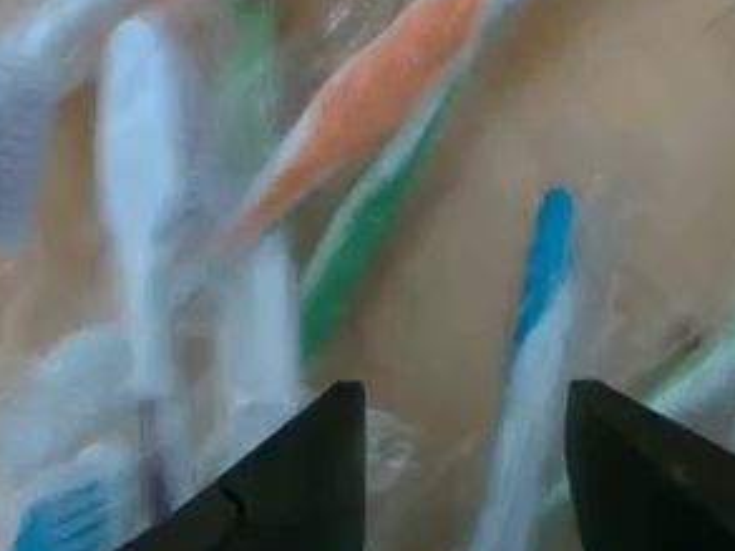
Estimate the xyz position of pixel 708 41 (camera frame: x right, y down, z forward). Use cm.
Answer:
(5.8, -4.0, 13.6)

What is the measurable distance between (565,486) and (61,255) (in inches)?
4.16

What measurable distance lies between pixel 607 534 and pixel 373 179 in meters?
0.068

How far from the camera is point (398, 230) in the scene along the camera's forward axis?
14.7 centimetres

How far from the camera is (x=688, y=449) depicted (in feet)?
0.265

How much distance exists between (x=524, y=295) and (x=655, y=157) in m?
0.033

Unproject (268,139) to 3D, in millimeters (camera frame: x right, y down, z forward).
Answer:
(-17, -23, 137)

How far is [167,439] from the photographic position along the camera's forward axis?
0.376ft

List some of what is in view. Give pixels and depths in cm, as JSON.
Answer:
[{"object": "blue-handled toothbrush", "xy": [512, 421], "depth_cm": 12.9}]

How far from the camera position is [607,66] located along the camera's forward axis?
0.462 feet

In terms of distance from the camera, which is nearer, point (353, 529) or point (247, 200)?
point (353, 529)

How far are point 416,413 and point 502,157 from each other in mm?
48

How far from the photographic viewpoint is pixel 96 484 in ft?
0.373

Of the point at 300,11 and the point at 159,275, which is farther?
the point at 300,11

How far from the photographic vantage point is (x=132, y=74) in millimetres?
117

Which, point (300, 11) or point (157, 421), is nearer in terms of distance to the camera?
point (157, 421)

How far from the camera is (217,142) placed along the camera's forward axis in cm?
13.3

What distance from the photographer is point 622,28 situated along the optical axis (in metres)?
0.141
